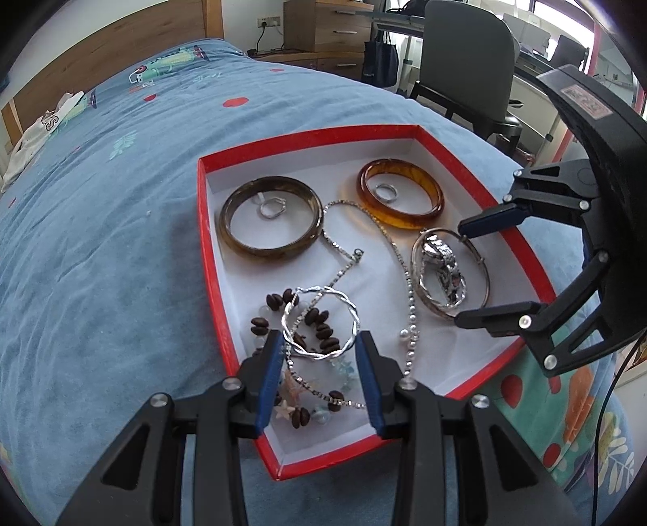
**Could you estimate how far the point at <145, 303> is from the camera, in centimeters? Leave out the unit.**
12.9

**Could you estimate how far the point at <300, 472> is from the camera, in centimeters? Leave out the unit.**
7.2

**Could you estimate how far the point at <317, 273> is from the camera, in centimeters? Leave out the unit.**
15.4

**Could you estimate how far the point at <510, 289> is from the camera, in centimeters? Leave out the unit.**
15.2

**Could you estimate how far the point at <218, 271> is from the camera, in centimeters? Leave out the unit.**
13.1

**Could you estimate how far the point at <386, 481> is from the camera, in centimeters? Leave out the unit.**
8.9

